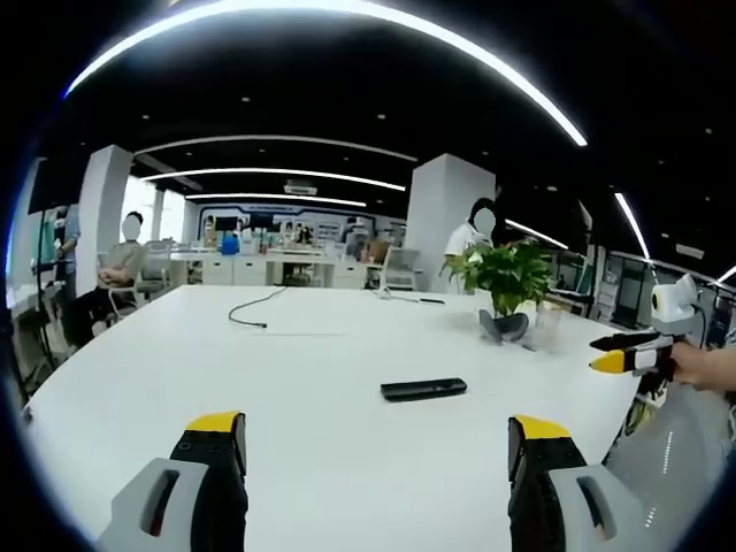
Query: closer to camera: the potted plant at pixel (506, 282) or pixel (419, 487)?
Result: pixel (419, 487)
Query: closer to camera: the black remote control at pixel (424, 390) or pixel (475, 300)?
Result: the black remote control at pixel (424, 390)
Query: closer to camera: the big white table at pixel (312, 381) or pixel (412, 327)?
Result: the big white table at pixel (312, 381)
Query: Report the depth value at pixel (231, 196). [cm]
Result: 443.6 centimeters
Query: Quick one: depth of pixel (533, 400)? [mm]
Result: 358 millimeters
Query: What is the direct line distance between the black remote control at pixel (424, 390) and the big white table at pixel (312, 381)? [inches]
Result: 7.4 inches
